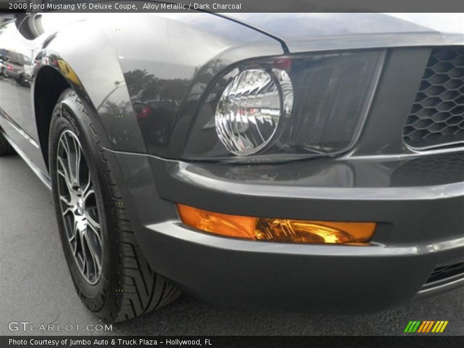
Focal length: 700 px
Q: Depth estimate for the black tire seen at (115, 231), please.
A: 1.76 m
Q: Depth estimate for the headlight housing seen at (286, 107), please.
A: 1.57 m
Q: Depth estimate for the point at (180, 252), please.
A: 1.62 m
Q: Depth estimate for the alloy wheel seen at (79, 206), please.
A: 2.05 m
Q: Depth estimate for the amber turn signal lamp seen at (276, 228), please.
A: 1.57 m
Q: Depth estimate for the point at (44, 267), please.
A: 2.36 m
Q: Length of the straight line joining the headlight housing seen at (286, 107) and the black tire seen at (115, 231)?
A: 0.55 m
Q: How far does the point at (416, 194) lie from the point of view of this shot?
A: 1.52 m
